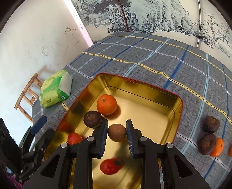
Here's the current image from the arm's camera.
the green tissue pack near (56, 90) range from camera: 0.22 meters.
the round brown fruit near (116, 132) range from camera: 0.10 meters.
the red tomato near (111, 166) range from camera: 0.10 meters.
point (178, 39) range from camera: 0.35 meters.
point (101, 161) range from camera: 0.14 meters.
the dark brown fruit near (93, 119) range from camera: 0.16 meters.
